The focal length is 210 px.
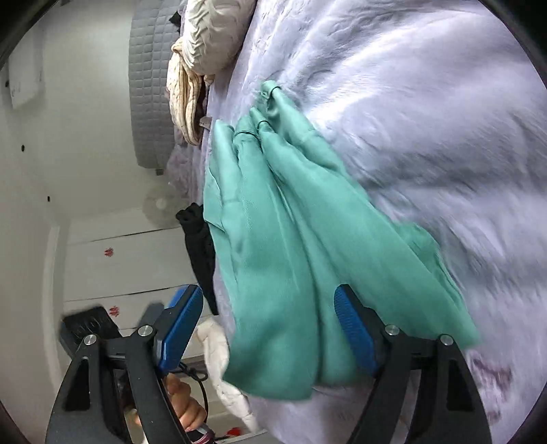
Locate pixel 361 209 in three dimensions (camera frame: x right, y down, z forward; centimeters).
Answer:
(4.6, -1.0, 9.7)

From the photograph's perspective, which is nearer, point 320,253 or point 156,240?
point 320,253

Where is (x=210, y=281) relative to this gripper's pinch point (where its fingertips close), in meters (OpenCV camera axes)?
(-0.224, 0.160, 0.637)

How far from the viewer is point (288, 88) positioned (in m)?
0.15

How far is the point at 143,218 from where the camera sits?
226.3cm

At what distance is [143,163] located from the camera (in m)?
1.72

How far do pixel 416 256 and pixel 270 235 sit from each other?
0.274 feet

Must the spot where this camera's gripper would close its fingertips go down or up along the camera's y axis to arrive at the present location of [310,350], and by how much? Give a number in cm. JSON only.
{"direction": "down", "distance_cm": 3.3}

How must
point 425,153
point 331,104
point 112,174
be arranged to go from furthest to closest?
point 112,174 → point 331,104 → point 425,153

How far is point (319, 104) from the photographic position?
0.401ft

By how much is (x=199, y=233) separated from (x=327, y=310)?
68.4cm

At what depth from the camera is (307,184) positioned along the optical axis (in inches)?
4.67

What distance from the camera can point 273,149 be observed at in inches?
5.62

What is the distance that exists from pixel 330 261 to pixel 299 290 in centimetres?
2.4

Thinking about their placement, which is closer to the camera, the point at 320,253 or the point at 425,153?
the point at 425,153

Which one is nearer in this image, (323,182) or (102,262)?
(323,182)

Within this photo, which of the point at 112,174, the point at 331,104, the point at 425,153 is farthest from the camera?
the point at 112,174

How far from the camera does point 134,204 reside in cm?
219.9

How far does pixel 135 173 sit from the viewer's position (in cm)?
186.5

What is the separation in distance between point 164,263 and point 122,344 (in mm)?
2343

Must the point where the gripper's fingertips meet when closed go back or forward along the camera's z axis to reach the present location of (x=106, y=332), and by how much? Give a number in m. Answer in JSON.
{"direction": "forward", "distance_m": 0.052}

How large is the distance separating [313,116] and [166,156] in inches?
74.32

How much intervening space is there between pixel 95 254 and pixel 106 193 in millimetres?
726

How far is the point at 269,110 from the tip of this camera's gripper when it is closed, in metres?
0.15

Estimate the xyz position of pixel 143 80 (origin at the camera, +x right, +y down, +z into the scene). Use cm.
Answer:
(-82.6, -99.1, 93.9)

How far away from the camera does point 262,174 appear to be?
0.481 ft

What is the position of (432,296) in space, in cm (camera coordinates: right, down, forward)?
(6.8, 2.8, 6.5)
